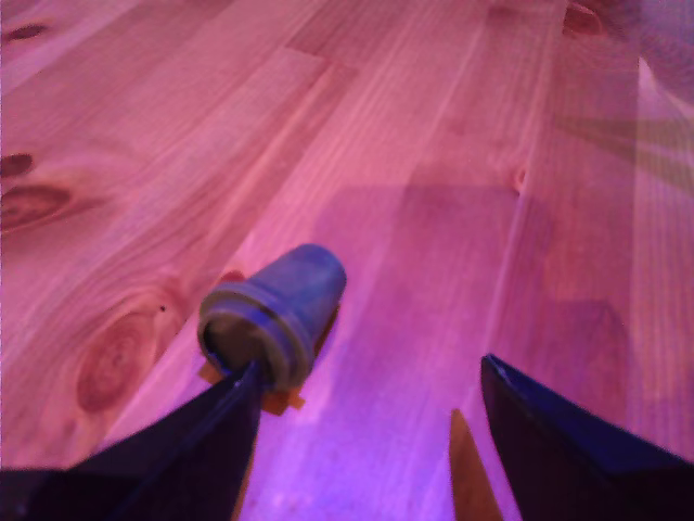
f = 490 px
Please report the distance between the lens and the surface at (30, 191).
=> 7.5 in
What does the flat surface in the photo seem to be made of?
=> It seems to be made of wood.
Is the surface at (621, 80) nearer to the camera than the counter @ (434, 163), or the other way round?
=> the counter @ (434, 163)
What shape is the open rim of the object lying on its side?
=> The rim is round.
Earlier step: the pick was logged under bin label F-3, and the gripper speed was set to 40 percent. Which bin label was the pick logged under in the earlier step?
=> The pick was logged under bin label F-3.
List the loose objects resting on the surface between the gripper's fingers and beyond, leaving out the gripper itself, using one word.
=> Cup
How far is the surface at (401, 225) from me, looking through this camera?
=> 7.6 in
